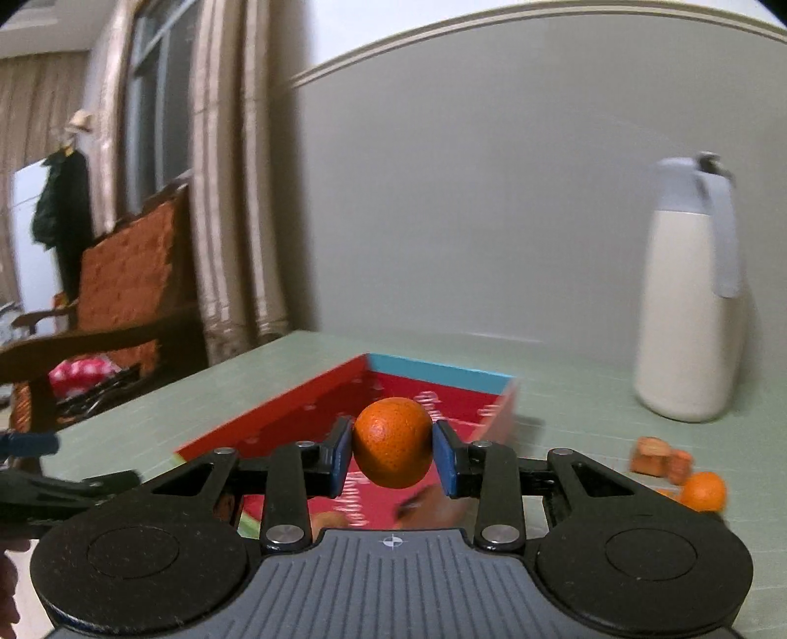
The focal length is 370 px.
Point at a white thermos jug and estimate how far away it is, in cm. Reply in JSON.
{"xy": [692, 320], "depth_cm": 25.8}
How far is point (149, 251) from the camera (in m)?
0.82
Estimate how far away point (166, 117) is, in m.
1.14
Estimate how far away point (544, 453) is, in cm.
29.1
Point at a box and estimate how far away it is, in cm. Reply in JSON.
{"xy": [476, 400], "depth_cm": 33.4}
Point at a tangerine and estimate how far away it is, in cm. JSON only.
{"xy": [392, 431], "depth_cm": 12.4}
